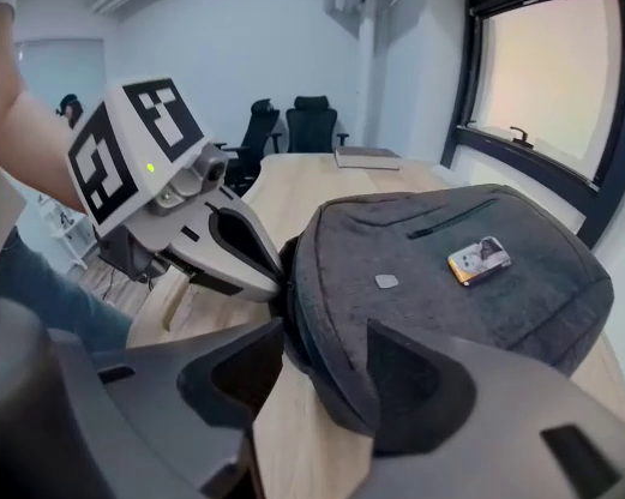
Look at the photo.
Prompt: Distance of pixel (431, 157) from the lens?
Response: About 35.4 inches.

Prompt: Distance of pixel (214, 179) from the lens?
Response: About 5.0 inches.

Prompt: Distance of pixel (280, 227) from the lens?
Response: About 12.1 inches.

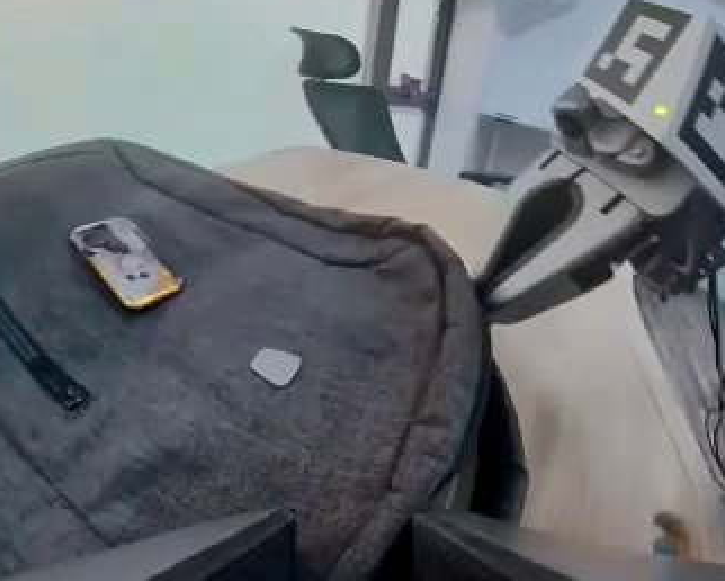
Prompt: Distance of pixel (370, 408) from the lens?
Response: About 5.5 inches.

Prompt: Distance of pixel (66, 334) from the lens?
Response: About 5.3 inches.

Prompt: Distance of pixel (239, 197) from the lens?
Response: About 11.3 inches.

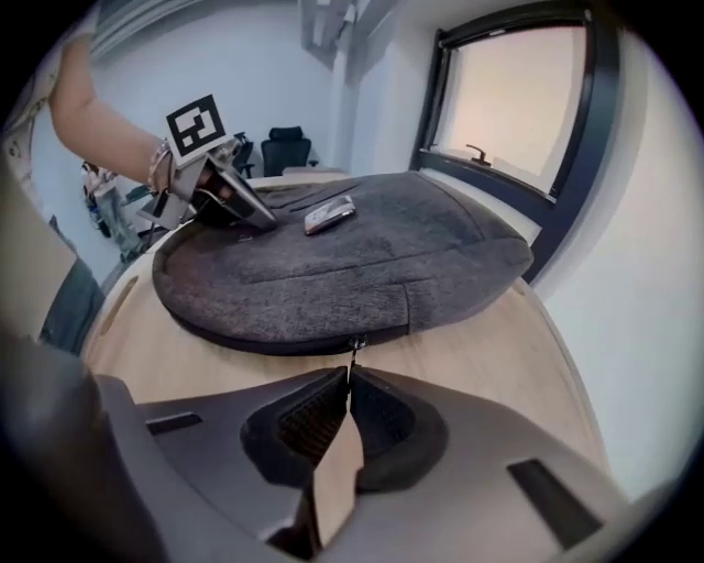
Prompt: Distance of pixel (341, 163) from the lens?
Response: About 53.2 inches.

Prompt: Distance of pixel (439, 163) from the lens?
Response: About 28.3 inches.

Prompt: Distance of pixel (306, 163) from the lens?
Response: About 55.5 inches.

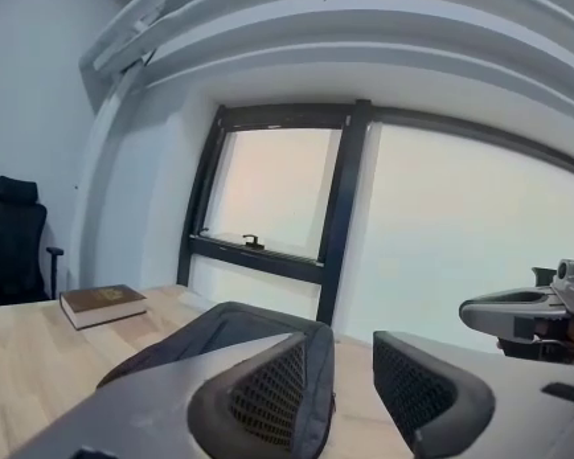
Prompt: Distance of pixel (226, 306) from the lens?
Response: About 18.7 inches.

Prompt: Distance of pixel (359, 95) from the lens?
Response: About 32.8 inches.

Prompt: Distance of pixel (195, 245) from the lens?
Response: About 47.2 inches.

